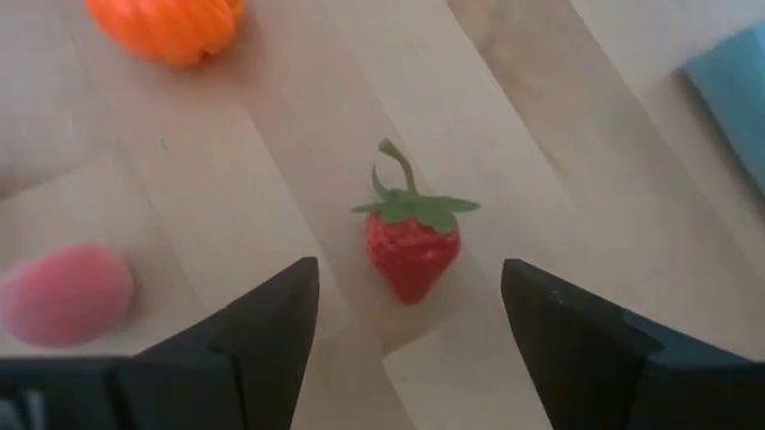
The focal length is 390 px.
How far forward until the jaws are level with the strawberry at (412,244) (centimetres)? 1.2 cm.
